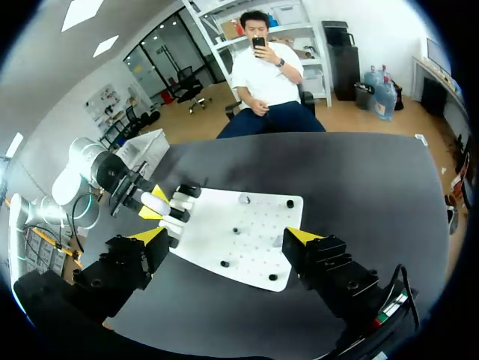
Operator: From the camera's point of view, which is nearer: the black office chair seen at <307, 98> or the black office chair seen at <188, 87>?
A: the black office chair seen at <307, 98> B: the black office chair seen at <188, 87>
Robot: A
